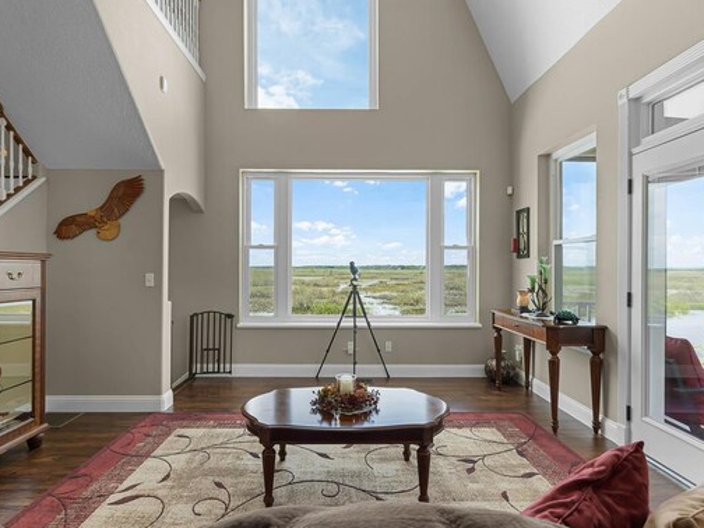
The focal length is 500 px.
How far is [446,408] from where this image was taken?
274 cm

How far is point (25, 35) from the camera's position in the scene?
3.25m

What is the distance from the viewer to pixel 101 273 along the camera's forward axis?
416 cm

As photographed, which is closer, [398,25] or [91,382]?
[91,382]

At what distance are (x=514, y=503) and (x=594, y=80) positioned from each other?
3024 mm

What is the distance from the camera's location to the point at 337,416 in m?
2.59

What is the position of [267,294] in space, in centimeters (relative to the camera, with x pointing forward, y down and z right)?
(554, 34, -95)

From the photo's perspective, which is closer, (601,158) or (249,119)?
(601,158)

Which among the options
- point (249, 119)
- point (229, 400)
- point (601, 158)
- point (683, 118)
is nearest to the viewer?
point (683, 118)

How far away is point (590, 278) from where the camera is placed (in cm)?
404

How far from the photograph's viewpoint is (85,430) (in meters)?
3.63

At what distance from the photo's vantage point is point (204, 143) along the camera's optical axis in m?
5.34

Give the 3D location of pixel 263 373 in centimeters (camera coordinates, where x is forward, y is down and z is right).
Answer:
(539, 120, -97)

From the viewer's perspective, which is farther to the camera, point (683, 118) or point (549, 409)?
point (549, 409)

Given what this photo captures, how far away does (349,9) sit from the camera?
5.59 metres

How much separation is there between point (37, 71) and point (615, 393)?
4.63 meters

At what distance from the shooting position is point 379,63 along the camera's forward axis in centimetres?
548

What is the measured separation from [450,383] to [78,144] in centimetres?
407

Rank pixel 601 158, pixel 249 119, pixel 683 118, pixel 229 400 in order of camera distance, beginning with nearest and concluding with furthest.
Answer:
1. pixel 683 118
2. pixel 601 158
3. pixel 229 400
4. pixel 249 119

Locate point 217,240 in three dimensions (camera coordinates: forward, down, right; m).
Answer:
(5.41, -0.25, -1.48)

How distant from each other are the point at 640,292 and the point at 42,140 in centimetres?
455

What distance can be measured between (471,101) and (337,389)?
3.93 m

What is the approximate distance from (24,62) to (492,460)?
4.11 m
